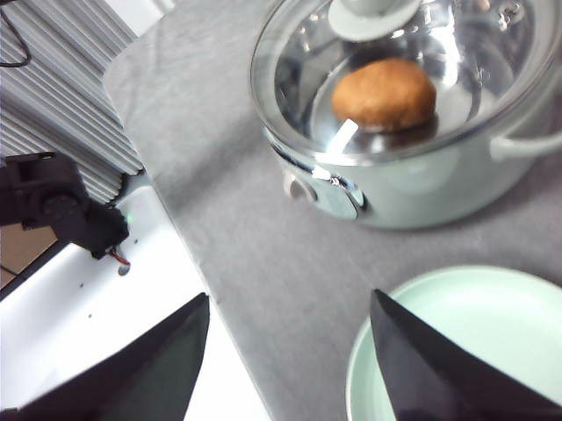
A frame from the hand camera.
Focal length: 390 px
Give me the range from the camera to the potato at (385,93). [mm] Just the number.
339
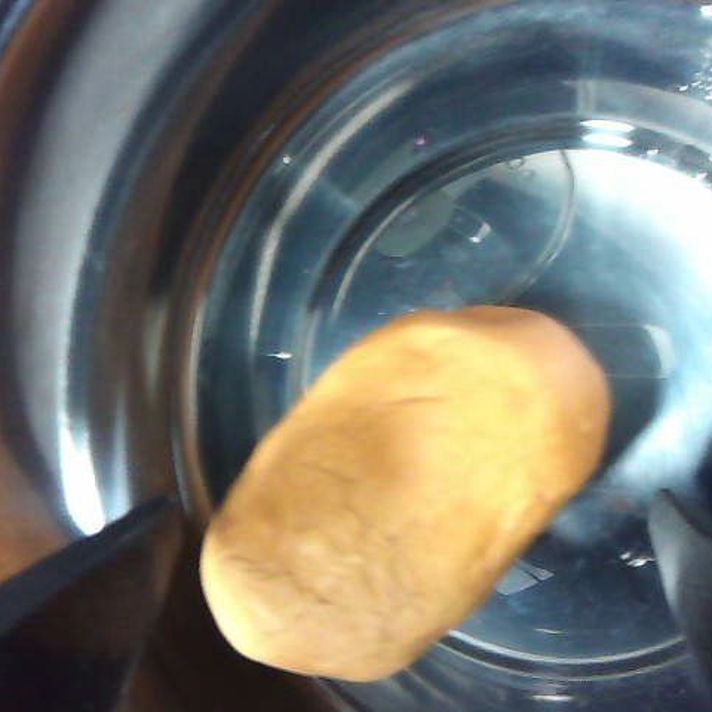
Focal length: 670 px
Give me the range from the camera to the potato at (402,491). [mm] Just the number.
108
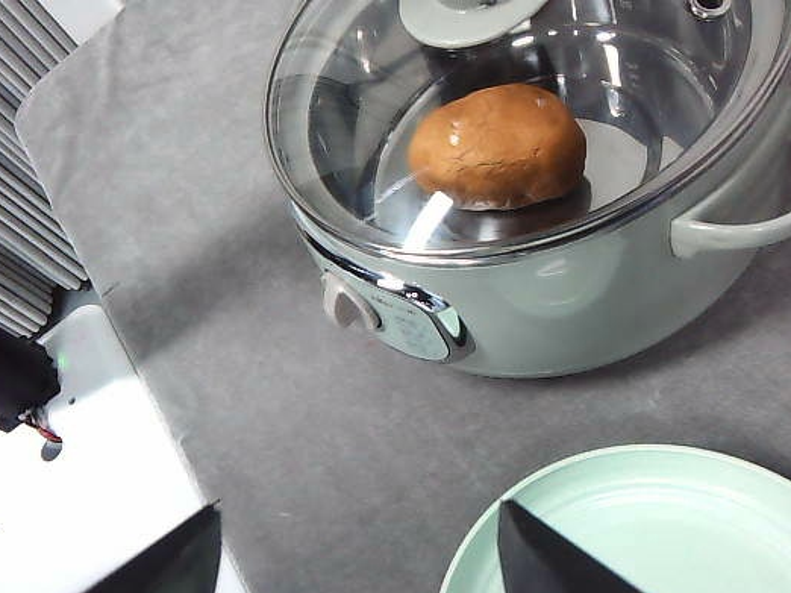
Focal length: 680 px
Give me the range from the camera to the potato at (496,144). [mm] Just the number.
342
